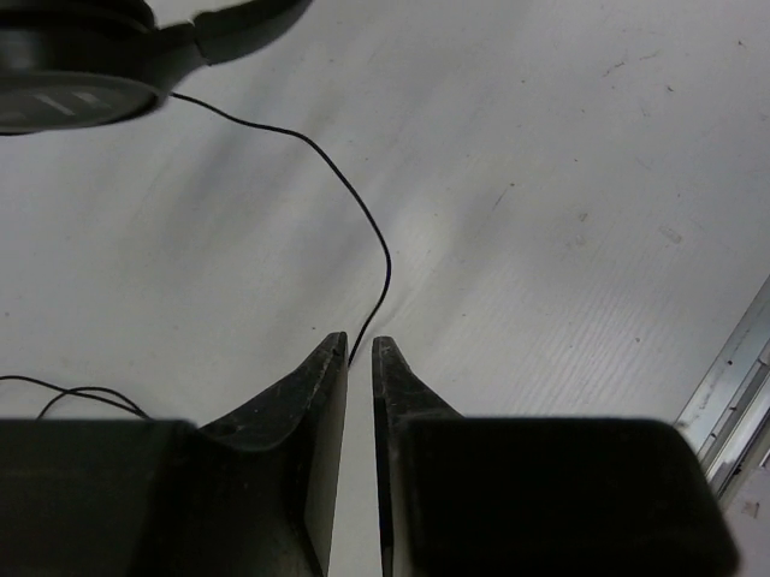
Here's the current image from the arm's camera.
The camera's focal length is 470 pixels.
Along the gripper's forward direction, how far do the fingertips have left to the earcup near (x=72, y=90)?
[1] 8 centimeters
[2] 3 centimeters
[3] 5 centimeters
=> 3
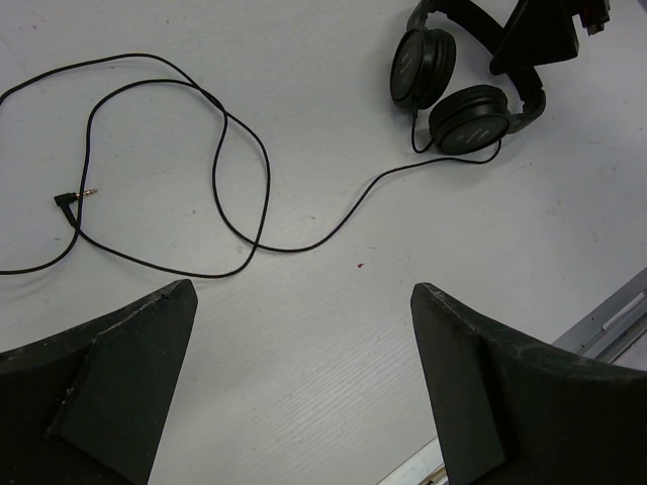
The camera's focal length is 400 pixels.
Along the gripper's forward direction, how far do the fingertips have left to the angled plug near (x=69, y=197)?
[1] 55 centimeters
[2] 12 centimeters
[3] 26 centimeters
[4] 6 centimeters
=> 2
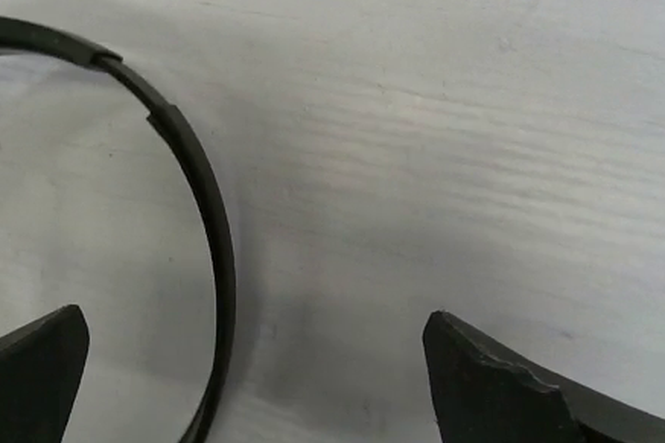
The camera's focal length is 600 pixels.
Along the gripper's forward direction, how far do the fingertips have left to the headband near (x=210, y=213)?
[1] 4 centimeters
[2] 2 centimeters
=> 1
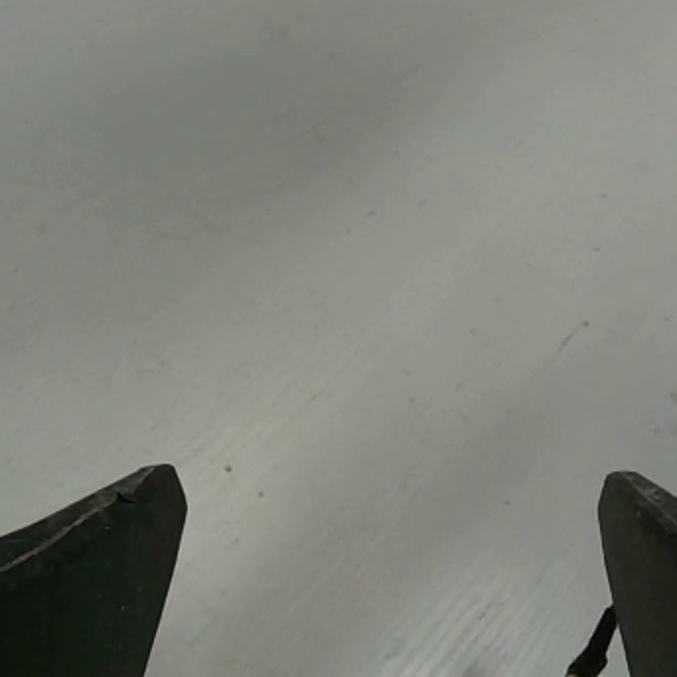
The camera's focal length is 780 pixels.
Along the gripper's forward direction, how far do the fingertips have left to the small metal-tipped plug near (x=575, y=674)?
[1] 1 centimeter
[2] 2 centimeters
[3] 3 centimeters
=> 1
